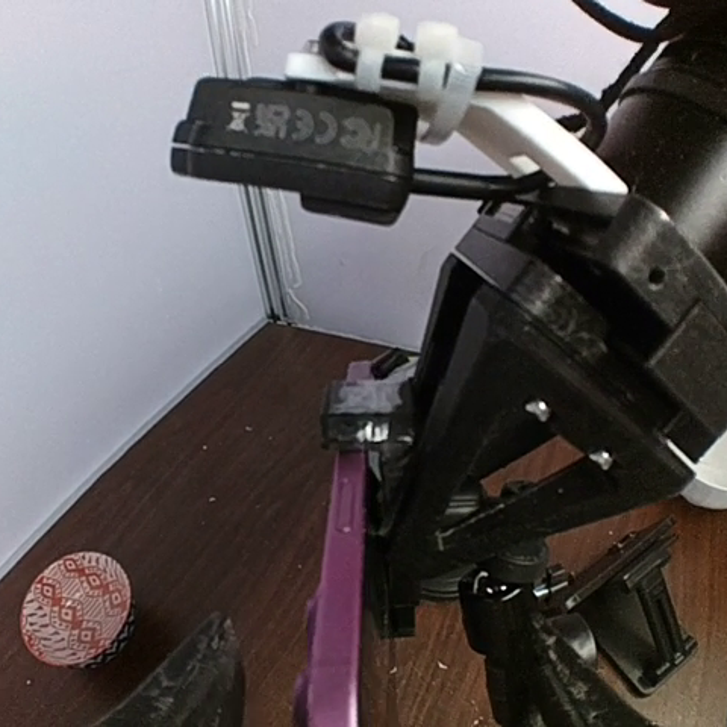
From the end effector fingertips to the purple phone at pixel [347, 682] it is 0.029 m.
